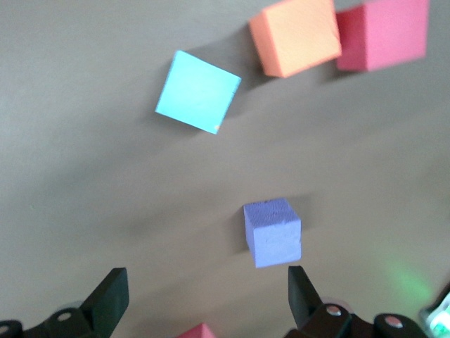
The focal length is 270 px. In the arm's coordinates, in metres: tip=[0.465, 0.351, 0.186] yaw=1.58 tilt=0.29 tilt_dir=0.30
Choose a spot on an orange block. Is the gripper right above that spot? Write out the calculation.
Orange block: at (295, 37)
Where the gripper would land: (202, 160)
Offset right in the picture ≈ 0.086 m
Offset up in the picture ≈ 0.133 m
Picture right, in the arm's axes = (cos(yaw), sin(yaw)) = (cos(1.58), sin(1.58)) = (-0.009, 1.000)
Picture up, in the arm's axes = (-sin(yaw), cos(yaw)) = (-1.000, -0.009)
Move = offset right × picture right + offset up × picture up = 0.086 × (-0.009, 1.000) + 0.133 × (-1.000, -0.009) = (-0.134, 0.085) m
New position = tip + move = (0.465, 0.351) + (-0.134, 0.085) = (0.331, 0.436) m
Length of the move = √((-0.134)² + 0.085²) = 0.159 m
Lined up (within 0.02 m)? 0.159 ≥ 0.02, so no
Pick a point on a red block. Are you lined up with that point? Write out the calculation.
Red block: at (383, 34)
Where the gripper would land: (202, 160)
Offset right in the picture ≈ 0.171 m
Offset up in the picture ≈ 0.135 m
Picture right, in the arm's axes = (cos(yaw), sin(yaw)) = (cos(1.58), sin(1.58)) = (-0.009, 1.000)
Picture up, in the arm's axes = (-sin(yaw), cos(yaw)) = (-1.000, -0.009)
Move = offset right × picture right + offset up × picture up = 0.171 × (-0.009, 1.000) + 0.135 × (-1.000, -0.009) = (-0.137, 0.170) m
New position = tip + move = (0.465, 0.351) + (-0.137, 0.170) = (0.328, 0.521) m
Length of the move = √((-0.137)² + 0.170²) = 0.218 m
Lined up (within 0.02 m)? 0.218 ≥ 0.02, so no
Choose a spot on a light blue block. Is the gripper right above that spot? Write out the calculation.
Light blue block: at (198, 91)
Where the gripper would land: (202, 160)
Offset right in the picture ≈ -0.001 m
Offset up in the picture ≈ 0.089 m
Picture right, in the arm's axes = (cos(yaw), sin(yaw)) = (cos(1.58), sin(1.58)) = (-0.009, 1.000)
Picture up, in the arm's axes = (-sin(yaw), cos(yaw)) = (-1.000, -0.009)
Move = offset right × picture right + offset up × picture up = -0.001 × (-0.009, 1.000) + 0.089 × (-1.000, -0.009) = (-0.089, -0.002) m
New position = tip + move = (0.465, 0.351) + (-0.089, -0.002) = (0.376, 0.349) m
Length of the move = √((-0.089)² + (-0.002)²) = 0.089 m
Lined up (within 0.02 m)? 0.089 ≥ 0.02, so no
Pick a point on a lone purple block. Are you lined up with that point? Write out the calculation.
Lone purple block: at (273, 232)
Where the gripper would land: (202, 160)
Offset right in the picture ≈ 0.078 m
Offset up in the picture ≈ -0.076 m
Picture right, in the arm's axes = (cos(yaw), sin(yaw)) = (cos(1.58), sin(1.58)) = (-0.009, 1.000)
Picture up, in the arm's axes = (-sin(yaw), cos(yaw)) = (-1.000, -0.009)
Move = offset right × picture right + offset up × picture up = 0.078 × (-0.009, 1.000) + (-0.076) × (-1.000, -0.009) = (0.075, 0.079) m
New position = tip + move = (0.465, 0.351) + (0.075, 0.079) = (0.540, 0.430) m
Length of the move = √(0.075² + 0.079²) = 0.109 m
Lined up (within 0.02 m)? 0.109 ≥ 0.02, so no
